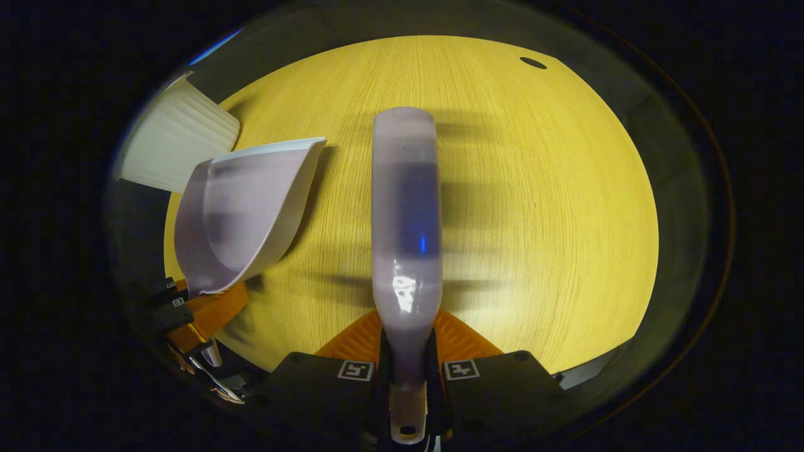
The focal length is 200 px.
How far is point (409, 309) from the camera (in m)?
0.088
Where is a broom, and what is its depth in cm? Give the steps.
Location: (405, 206)
Opposite edges: (372, 277), (441, 274)
Size in pixels = sqrt((441 - 372)^2 + (277 - 274)^2) = 69 px
Real size: about 3.2 cm
Distance from the camera = focal length * real size / size in pixels = 200 * 3.2 / 69 = 9.3 cm
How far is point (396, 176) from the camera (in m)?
0.089
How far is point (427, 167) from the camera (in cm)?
9.0
